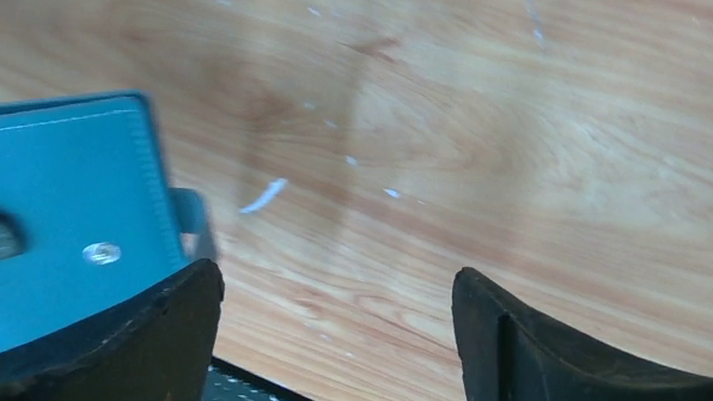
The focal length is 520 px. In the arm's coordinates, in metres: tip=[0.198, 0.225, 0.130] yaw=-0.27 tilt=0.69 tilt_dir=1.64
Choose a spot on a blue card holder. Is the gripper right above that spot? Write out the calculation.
Blue card holder: at (52, 159)
Where the gripper would land: (407, 193)
Offset right in the picture: about -0.087 m
Offset up in the picture: about 0.032 m
Picture right, in the arm's axes = (cos(yaw), sin(yaw)) = (cos(-0.27), sin(-0.27)) = (0.964, -0.267)
Picture up, in the arm's axes = (-sin(yaw), cos(yaw)) = (0.267, 0.964)
Move = offset right * picture right + offset up * picture up = -0.087 * (0.964, -0.267) + 0.032 * (0.267, 0.964) = (-0.075, 0.054) m
New position = tip + move = (0.198, 0.225) + (-0.075, 0.054) = (0.123, 0.279) m
Distance to move = sqrt((-0.075)^2 + 0.054^2) = 0.092 m
Lined up (within 0.02 m)? 0.092 >= 0.02, so no
